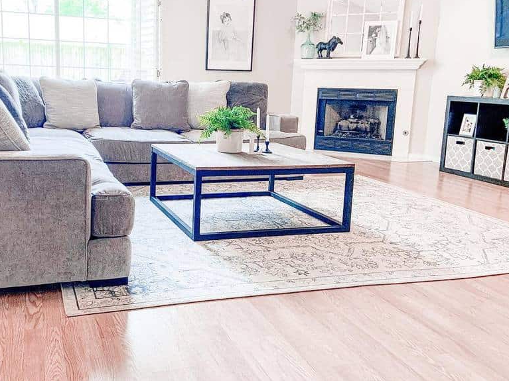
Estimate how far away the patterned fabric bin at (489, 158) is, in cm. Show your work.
Edges: (492, 142), (487, 178)
Actual size ≈ 33.0 cm
Size in pixels = √((492 - 487)² + (178 - 142)²) = 36 px
Focal length ≈ 510 px
Depth = focal length × actual size / size in pixels = 510 × 33.0 / 36 = 467.5 cm
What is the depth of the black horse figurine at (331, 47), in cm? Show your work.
Edges: (317, 53), (343, 42)
Actual size ≈ 34.9 cm
Size in pixels = √((343 - 317)² + (53 - 42)²) = 28 px
Depth = focal length × actual size / size in pixels = 510 × 34.9 / 28 = 635.7 cm
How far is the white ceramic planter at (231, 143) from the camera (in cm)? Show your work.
Edges: (215, 141), (243, 141)
Actual size ≈ 17.4 cm
Size in pixels = 243 - 215 = 28 px
Depth = focal length × actual size / size in pixels = 510 × 17.4 / 28 = 316.9 cm
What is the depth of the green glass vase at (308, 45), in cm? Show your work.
Edges: (308, 32), (308, 59)
Actual size ≈ 33.7 cm
Size in pixels = 59 - 32 = 27 px
Depth = focal length × actual size / size in pixels = 510 × 33.7 / 27 = 636.6 cm
